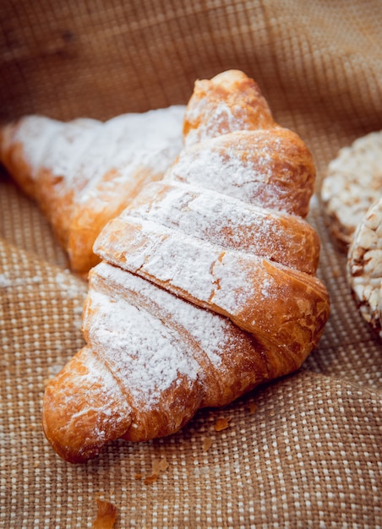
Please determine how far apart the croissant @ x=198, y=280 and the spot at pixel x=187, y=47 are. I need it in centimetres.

13.7 centimetres

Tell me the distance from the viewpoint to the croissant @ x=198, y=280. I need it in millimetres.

268 millimetres

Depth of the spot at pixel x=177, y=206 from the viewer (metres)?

0.278 metres

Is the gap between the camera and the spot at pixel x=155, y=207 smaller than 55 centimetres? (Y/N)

Y

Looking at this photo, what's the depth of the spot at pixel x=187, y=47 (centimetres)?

36.4 centimetres

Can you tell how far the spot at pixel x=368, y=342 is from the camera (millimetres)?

314 millimetres

